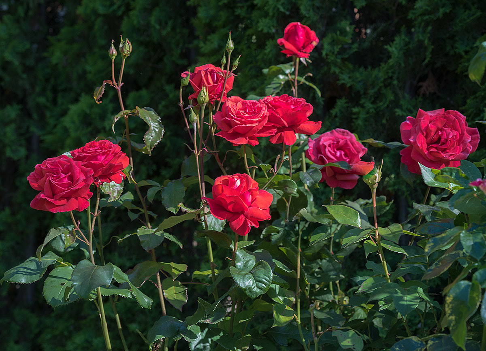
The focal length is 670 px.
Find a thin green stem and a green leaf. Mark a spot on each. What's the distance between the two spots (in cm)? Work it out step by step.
Thin green stem: at (377, 234), depth ≈ 102.5 cm
Green leaf: at (461, 309), depth ≈ 79.7 cm
Gap in the image plane ≈ 8.8 cm
Depth gap = 102.5 - 79.7 = 22.8 cm
Straight-line distance = sqrt(gap in the image plane^2 + depth gap^2) = sqrt(8.8^2 + 22.8^2) = 24.4 cm
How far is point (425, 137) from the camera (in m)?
1.06
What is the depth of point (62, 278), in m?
1.07
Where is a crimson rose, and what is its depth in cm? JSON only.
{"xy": [437, 139], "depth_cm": 105.3}
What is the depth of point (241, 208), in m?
0.94
